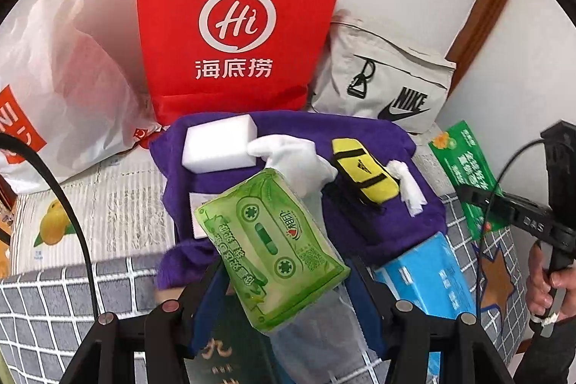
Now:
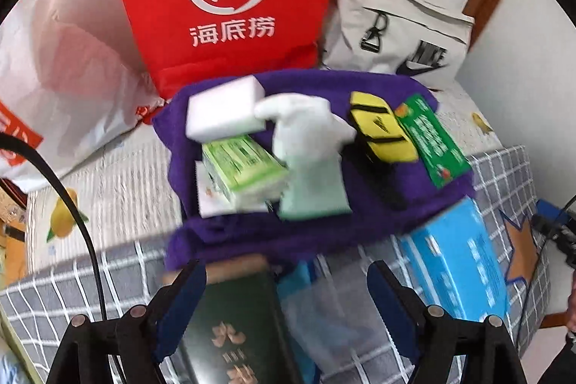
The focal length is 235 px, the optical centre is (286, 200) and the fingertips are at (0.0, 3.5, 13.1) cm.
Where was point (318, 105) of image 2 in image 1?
[305, 147]
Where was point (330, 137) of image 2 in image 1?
[314, 176]
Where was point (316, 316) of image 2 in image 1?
[296, 338]
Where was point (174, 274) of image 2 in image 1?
[167, 290]
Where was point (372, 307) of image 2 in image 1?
[348, 330]
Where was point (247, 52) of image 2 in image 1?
[243, 90]
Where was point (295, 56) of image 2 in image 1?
[286, 97]
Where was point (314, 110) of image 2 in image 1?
[301, 151]
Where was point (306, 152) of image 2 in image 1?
[292, 189]
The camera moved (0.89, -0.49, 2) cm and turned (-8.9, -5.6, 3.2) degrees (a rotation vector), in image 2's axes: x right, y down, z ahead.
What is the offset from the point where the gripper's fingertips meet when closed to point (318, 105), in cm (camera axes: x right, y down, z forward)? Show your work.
In image 1: (305, 147)
Lens distortion: small
With the camera's turn undone = (305, 147) rotated by (8.9, 5.6, -3.2) degrees = (326, 104)
Shift in x = 326 - 318 = 8 px, too small to triangulate
Depth ~ 19.7 cm
Right of the camera ~ 2.9 cm
Down from the camera ~ -8.5 cm
From the fingertips = (right, down, depth) - fingertips = (2.9, -8.5, 19.7) - (0.0, 3.5, 13.1) = (2.9, -12.0, 6.6) cm
Between the fingers? no
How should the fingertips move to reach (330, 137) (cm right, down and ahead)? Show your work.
In image 1: (314, 176)
Lens distortion: small
With the camera's turn undone = (314, 176) rotated by (8.9, 5.6, -3.2) degrees = (336, 135)
Shift in x = 336 - 330 = 6 px, too small to triangulate
Depth ~ 20.3 cm
Right of the camera ~ 3.9 cm
Down from the camera ~ -5.7 cm
From the fingertips = (right, down, depth) - fingertips = (3.9, -5.7, 20.3) - (0.0, 3.5, 13.1) = (3.9, -9.2, 7.2) cm
Between the fingers? no
